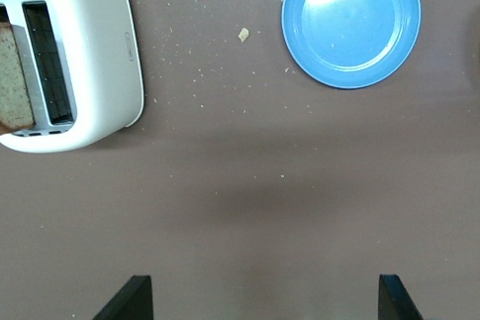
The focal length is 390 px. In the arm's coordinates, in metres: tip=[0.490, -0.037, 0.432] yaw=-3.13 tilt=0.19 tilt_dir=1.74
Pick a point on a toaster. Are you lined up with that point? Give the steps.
Toaster: at (64, 4)
Going straight down, the gripper lands at: (275, 101)
Offset right in the image ~ -0.210 m
Offset up in the image ~ 0.136 m
Image right, in the arm's axes = (cos(yaw), sin(yaw)) = (cos(-3.13), sin(-3.13)) = (-1.000, -0.012)
Image up, in the arm's axes = (-sin(yaw), cos(yaw)) = (0.012, -1.000)
Move = offset right * image right + offset up * image up = -0.210 * (-1.000, -0.012) + 0.136 * (0.012, -1.000) = (0.212, -0.133) m
Target = tip + move = (0.490, -0.037) + (0.212, -0.133) = (0.702, -0.170) m
Length of the move = sqrt(0.212**2 + (-0.133)**2) = 0.250 m
Lined up (within 0.02 m)? 0.250 >= 0.02, so no
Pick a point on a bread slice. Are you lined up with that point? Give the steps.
Bread slice: at (1, 103)
Going straight down, the gripper lands at: (275, 101)
Offset right in the image ~ -0.263 m
Offset up in the image ~ 0.043 m
Image right, in the arm's axes = (cos(yaw), sin(yaw)) = (cos(-3.13), sin(-3.13)) = (-1.000, -0.012)
Image up, in the arm's axes = (-sin(yaw), cos(yaw)) = (0.012, -1.000)
Move = offset right * image right + offset up * image up = -0.263 * (-1.000, -0.012) + 0.043 * (0.012, -1.000) = (0.264, -0.040) m
Target = tip + move = (0.490, -0.037) + (0.264, -0.040) = (0.754, -0.077) m
Length of the move = sqrt(0.264**2 + (-0.040)**2) = 0.267 m
Lined up (within 0.02 m)? 0.267 >= 0.02, so no
